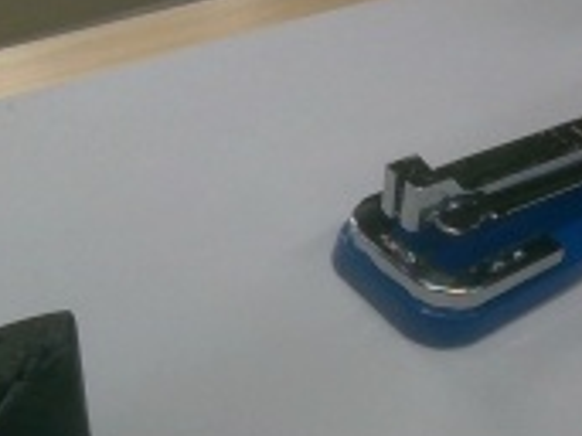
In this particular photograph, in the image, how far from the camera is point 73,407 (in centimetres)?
8.7

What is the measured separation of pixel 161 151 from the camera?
28.6cm

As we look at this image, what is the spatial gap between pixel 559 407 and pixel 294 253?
0.308 ft

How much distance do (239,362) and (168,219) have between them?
0.071 m

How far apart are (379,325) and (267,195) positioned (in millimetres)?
73

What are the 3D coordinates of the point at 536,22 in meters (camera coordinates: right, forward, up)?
(0.127, 0.382, 0.100)

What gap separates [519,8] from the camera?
399 millimetres

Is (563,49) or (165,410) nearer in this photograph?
(165,410)

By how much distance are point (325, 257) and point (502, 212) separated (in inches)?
2.25

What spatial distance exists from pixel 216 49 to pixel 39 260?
16.0 cm

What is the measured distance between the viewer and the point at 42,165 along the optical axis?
0.280m

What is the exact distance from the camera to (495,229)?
8.24 inches

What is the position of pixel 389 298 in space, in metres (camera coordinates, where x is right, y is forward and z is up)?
(0.028, 0.206, -0.023)

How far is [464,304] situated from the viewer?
19.7 cm

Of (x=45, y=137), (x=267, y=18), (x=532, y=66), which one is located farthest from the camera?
(x=267, y=18)

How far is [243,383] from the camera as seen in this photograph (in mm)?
192

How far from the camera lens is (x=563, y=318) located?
20.7 centimetres

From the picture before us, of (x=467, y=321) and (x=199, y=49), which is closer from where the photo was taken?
(x=467, y=321)

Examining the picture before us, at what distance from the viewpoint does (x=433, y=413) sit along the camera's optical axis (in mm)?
181

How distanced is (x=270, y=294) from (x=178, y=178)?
0.072 meters

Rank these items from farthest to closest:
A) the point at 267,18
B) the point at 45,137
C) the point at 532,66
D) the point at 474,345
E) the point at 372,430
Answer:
the point at 267,18
the point at 532,66
the point at 45,137
the point at 474,345
the point at 372,430

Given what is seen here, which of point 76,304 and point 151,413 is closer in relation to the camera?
point 151,413

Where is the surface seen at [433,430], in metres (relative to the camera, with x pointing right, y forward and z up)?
(0.036, 0.177, -0.053)
